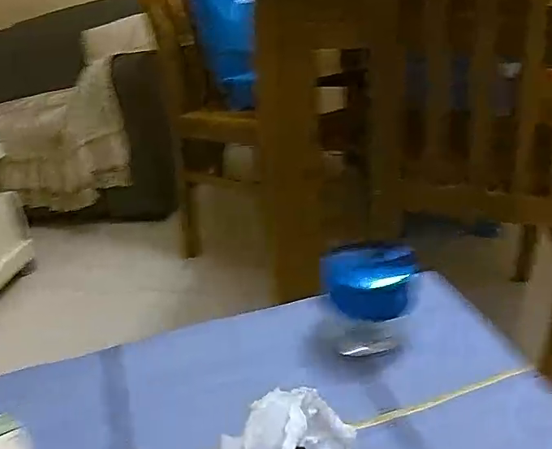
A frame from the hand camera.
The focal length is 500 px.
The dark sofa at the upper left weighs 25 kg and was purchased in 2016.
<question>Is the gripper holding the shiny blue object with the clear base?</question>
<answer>No, it is not.</answer>
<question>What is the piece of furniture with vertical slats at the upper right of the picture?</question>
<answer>A wooden chair</answer>
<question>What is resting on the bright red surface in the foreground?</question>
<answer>The surface is bluish-lavender, not red.</answer>
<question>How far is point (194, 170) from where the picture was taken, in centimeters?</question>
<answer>132 cm</answer>
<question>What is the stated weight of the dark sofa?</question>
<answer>25 kg</answer>
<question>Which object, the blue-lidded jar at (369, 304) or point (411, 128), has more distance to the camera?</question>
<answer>point (411, 128)</answer>
